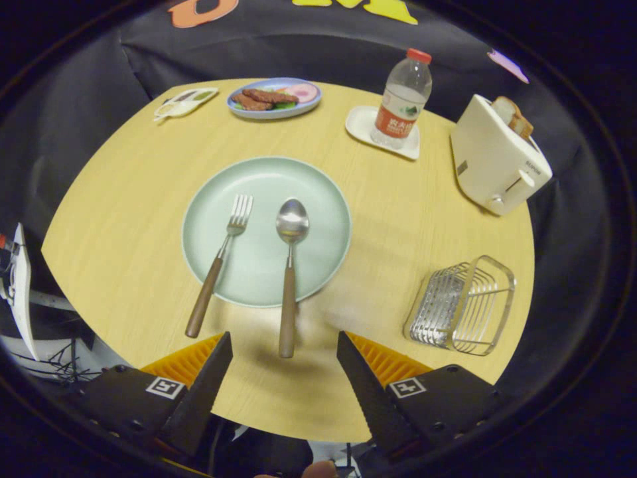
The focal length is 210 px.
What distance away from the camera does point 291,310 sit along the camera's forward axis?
184mm

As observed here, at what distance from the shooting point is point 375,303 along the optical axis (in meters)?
0.225

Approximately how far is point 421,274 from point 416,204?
11.4cm

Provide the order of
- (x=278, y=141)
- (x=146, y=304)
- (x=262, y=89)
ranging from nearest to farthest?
(x=146, y=304), (x=278, y=141), (x=262, y=89)

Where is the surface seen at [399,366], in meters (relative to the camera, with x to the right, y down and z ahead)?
(0.048, 0.078, 0.090)

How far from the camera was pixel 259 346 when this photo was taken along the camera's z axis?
7.70 inches

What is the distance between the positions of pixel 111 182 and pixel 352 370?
529mm

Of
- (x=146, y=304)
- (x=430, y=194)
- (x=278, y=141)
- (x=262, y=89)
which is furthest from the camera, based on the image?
(x=262, y=89)

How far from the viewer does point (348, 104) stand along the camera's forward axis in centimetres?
38.4

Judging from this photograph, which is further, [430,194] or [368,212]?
[430,194]

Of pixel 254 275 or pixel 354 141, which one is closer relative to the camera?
pixel 254 275

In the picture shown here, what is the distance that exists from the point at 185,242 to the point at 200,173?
14.5 cm

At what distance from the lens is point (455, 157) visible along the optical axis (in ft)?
0.986

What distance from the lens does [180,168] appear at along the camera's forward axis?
28.6 cm

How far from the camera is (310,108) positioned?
344 mm

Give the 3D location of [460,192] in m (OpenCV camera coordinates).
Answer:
(0.255, -0.093, 0.305)

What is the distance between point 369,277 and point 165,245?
10.40 inches

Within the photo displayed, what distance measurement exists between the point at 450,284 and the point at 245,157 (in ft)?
1.098

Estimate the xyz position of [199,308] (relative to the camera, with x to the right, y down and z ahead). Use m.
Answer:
(-0.106, 0.073, 0.162)

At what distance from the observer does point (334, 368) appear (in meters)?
0.191

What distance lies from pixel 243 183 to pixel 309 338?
0.770 feet

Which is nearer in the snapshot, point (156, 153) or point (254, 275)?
point (254, 275)

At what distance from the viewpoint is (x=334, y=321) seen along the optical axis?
0.701ft
